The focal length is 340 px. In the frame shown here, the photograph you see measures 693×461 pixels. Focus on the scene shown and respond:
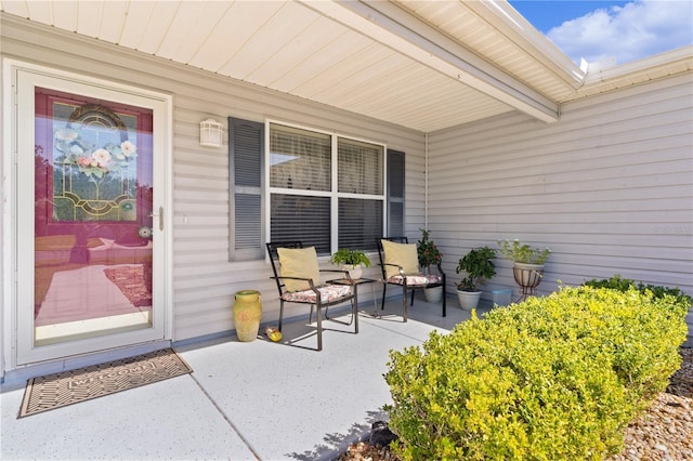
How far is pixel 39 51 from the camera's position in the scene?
2.56m

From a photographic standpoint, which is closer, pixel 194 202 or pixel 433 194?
pixel 194 202

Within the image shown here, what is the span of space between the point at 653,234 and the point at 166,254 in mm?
4880

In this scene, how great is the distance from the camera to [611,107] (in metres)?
3.77

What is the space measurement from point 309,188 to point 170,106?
176cm

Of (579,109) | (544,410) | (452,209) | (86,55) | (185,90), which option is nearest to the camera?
(544,410)

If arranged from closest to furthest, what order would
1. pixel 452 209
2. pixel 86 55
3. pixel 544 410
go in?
pixel 544 410, pixel 86 55, pixel 452 209

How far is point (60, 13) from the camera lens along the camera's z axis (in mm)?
2408

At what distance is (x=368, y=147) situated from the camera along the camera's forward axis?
4984 millimetres

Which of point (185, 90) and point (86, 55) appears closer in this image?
point (86, 55)

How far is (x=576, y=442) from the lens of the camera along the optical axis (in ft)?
4.05

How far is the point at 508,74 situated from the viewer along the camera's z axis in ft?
11.2

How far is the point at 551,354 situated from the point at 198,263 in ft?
9.81

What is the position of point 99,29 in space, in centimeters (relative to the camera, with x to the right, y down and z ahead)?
(-192, -156, 262)

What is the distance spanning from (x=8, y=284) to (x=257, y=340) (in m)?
1.97

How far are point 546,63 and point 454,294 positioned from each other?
11.0ft

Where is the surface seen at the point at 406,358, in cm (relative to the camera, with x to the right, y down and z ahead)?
(26, 56, 148)

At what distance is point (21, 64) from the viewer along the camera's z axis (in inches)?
98.3

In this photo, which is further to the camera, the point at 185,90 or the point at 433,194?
the point at 433,194

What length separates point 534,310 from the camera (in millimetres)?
2096

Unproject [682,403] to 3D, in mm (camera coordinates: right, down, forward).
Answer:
(2211, 1136, 2223)

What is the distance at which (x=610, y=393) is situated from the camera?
4.56 ft

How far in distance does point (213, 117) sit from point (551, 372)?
11.4 ft
